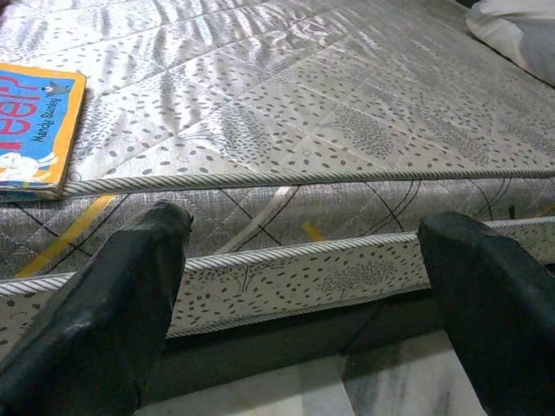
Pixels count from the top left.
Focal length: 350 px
1. Is the point at x=90, y=48 farther from the camera than the point at x=365, y=28, or is it the other way around? Reply in plain English.
The more distant is the point at x=365, y=28.
2. Estimate the camera's range to the point at x=390, y=206. Reply in plain English.
Looks like 36.9 cm.
3. Distance between the point at x=256, y=94 and the point at x=464, y=275 please
Reply in plain English.
Estimated: 39.2 cm.
4. From where this photo was taken, how far away is the point at x=256, y=94? Reply in plain English.
The depth is 43.3 cm.
5. The point at x=138, y=235 is how far from the camera? Reply in plain English.
Somewhere near 7.3 cm.
6. i need the depth for the point at x=464, y=275
Reply in plain English.
Maybe 7.8 cm.
7. Let me know the depth of the point at x=108, y=212. Reply in plain English.
Approximately 26.8 cm.
8. Length of the straight line joining the point at x=108, y=212 and the point at x=138, y=235? Reply in plain English.
22.0 cm
